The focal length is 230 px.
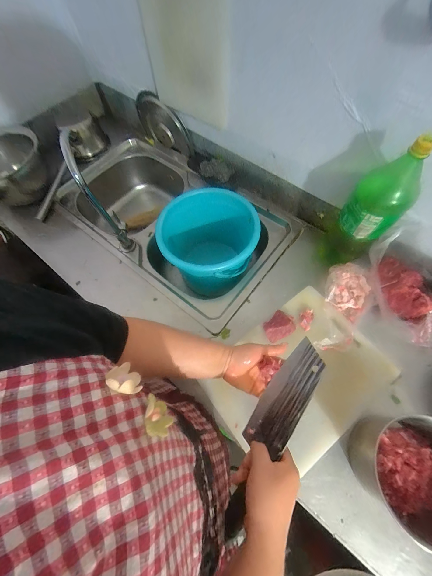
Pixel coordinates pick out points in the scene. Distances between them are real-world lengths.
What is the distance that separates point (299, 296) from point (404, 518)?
45.3 cm

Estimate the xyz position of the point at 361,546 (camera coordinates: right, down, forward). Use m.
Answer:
(0.265, 0.471, 0.414)

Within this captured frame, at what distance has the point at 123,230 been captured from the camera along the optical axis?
26.58 inches

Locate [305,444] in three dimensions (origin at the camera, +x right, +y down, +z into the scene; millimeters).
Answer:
(183, 320, 464)

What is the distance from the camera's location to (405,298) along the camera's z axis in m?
0.55

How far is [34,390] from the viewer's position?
0.519ft

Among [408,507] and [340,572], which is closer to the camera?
[408,507]

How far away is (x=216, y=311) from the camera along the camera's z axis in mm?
613

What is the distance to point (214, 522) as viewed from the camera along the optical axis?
26.5 cm

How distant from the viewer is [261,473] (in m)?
0.29

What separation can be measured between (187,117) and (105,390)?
0.79 metres

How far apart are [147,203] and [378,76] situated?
866 millimetres

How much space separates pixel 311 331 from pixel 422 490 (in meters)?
0.33

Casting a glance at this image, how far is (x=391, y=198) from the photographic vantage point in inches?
16.47

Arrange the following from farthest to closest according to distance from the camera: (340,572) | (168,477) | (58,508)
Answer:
(340,572), (168,477), (58,508)

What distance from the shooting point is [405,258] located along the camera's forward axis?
582 millimetres

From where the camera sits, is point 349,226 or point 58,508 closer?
point 58,508

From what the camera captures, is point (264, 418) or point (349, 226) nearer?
point (264, 418)

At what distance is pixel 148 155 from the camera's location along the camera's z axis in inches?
35.41

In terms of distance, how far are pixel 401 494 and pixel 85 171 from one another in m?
1.25

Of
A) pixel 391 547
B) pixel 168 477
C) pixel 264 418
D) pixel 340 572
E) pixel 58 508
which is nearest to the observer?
pixel 58 508

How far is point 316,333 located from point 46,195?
966 millimetres

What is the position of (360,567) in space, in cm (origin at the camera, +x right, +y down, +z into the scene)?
(32.6, 63.0, 51.1)
